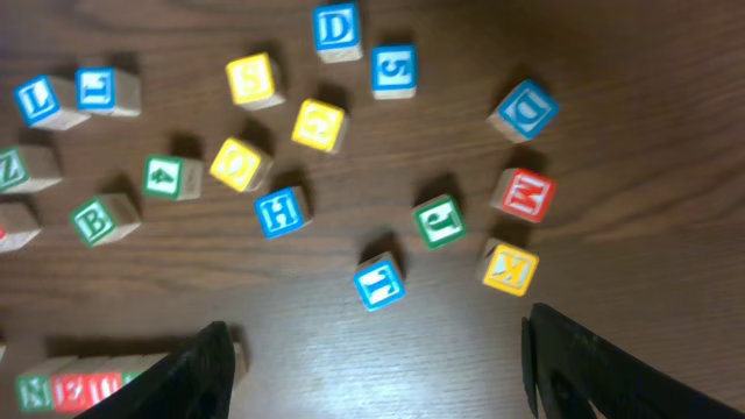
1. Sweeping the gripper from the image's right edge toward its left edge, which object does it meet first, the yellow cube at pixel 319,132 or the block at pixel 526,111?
the block
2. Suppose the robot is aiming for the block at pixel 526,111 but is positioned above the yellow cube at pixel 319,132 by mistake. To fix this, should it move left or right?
right
